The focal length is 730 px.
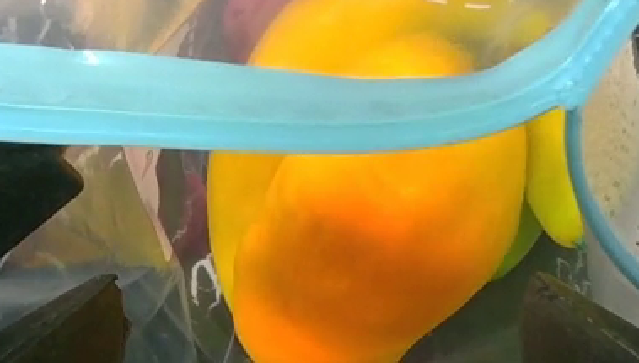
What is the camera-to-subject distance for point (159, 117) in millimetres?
89

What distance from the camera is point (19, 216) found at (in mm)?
108

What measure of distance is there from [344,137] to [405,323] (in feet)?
0.346

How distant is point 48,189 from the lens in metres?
0.109

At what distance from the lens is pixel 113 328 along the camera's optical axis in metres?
0.140

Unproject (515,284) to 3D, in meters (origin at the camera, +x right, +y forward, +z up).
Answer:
(0.080, 0.298, -0.042)

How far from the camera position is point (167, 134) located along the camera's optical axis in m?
0.090

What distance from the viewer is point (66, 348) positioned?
0.114 m

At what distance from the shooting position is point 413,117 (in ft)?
0.295

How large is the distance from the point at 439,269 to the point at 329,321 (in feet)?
0.105

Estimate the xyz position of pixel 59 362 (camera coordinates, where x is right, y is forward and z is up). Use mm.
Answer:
(-40, 111, -27)

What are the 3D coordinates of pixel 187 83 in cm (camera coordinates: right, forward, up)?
(-1.6, 9.1, 1.2)

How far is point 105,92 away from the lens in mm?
90

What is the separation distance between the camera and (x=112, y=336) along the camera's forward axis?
0.454ft
